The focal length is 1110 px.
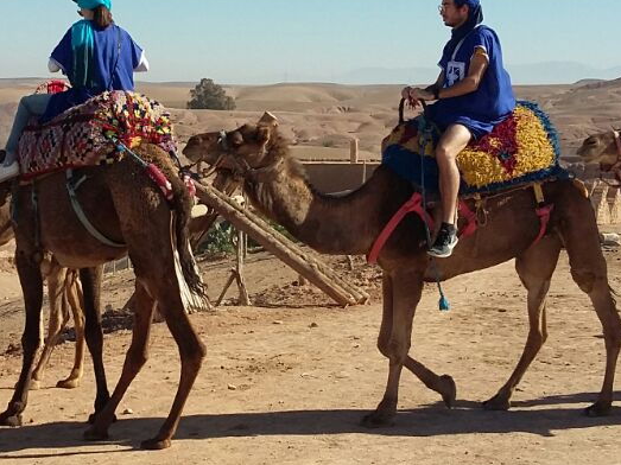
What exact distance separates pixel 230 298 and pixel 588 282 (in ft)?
20.5

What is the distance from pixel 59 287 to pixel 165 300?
3387mm

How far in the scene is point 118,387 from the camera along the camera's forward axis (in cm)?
779

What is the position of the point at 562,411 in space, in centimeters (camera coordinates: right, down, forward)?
(186, 134, 871)

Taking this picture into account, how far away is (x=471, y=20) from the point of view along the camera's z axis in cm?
818

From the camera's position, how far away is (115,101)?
297 inches

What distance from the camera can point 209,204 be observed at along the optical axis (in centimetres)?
789

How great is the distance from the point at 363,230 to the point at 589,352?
11.9 feet

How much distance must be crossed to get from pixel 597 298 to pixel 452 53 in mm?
2122

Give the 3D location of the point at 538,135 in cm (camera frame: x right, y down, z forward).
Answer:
(162, -70, 833)

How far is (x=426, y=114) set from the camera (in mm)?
8210

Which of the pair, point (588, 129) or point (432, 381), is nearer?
point (432, 381)

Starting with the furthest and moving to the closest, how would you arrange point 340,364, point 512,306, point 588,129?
point 588,129 → point 512,306 → point 340,364

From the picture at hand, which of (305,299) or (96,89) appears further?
(305,299)

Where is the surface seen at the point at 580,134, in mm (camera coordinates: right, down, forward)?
(14138, -5223, 61702)

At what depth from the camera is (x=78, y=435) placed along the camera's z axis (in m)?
7.86

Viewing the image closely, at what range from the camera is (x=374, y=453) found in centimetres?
736

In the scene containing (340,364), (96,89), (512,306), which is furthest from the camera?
(512,306)

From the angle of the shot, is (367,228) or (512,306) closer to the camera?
(367,228)

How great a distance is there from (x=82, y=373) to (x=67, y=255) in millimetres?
2438

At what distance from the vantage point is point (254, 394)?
9121 mm

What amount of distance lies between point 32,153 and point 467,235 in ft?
10.5

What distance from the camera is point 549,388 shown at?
9.42 meters
